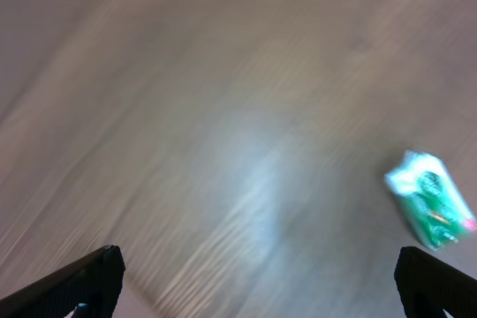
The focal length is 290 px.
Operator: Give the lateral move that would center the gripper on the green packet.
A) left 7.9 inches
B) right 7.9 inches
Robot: B)
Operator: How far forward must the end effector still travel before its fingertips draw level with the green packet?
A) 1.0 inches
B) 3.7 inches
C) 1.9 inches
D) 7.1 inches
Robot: D)
